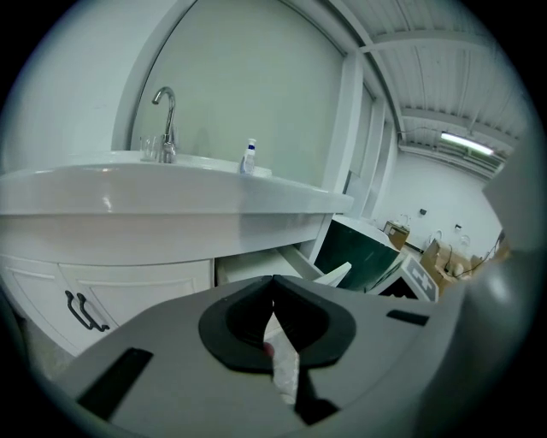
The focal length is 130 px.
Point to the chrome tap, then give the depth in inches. (167, 121), 12.7 inches
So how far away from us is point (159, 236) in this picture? about 5.4 inches
